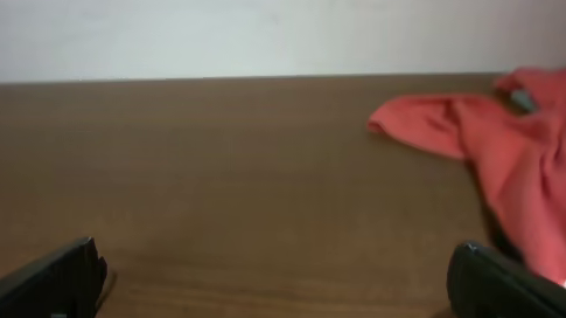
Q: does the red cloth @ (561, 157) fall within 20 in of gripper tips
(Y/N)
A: Y.
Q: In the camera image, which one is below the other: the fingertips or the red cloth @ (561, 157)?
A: The fingertips.
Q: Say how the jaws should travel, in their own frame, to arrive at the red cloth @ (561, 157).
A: 10.3 in right; 4.0 in down; 9.0 in forward.
